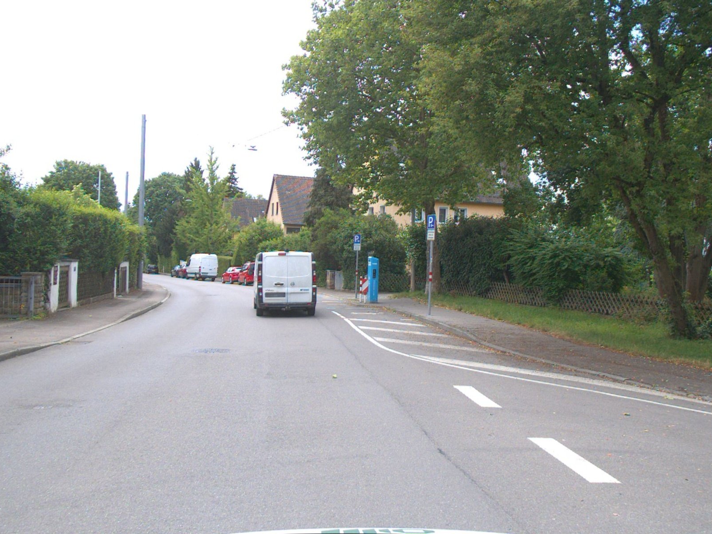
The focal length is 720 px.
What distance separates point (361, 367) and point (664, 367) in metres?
5.09

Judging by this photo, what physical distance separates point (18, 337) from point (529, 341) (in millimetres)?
10625

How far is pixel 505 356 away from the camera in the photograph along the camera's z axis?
1334cm

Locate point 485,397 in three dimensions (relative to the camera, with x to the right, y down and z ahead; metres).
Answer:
(1.61, 1.54, 8.98)

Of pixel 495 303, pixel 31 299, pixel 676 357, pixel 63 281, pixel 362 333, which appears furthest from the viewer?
pixel 495 303

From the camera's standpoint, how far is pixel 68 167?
75.8 meters

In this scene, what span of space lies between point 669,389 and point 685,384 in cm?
35

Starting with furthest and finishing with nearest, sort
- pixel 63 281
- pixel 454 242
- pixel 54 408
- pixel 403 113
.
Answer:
1. pixel 454 242
2. pixel 403 113
3. pixel 63 281
4. pixel 54 408

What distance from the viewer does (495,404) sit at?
843cm

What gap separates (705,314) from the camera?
2067cm

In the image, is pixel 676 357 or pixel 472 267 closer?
pixel 676 357

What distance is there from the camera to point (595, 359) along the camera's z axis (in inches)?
503

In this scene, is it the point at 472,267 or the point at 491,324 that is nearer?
the point at 491,324

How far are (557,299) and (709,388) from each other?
53.1ft

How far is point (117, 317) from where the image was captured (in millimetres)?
20088

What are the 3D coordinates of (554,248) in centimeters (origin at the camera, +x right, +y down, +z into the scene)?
(720, -62, 2626)

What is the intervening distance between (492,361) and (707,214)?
6911mm

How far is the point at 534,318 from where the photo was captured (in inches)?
784

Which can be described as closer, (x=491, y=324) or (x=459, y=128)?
(x=459, y=128)

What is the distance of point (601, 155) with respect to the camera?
1391 cm

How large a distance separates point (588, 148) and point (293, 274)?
1020cm

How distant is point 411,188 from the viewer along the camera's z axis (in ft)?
99.7

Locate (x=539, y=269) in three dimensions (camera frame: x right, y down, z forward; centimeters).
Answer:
(674, 8, 2664)
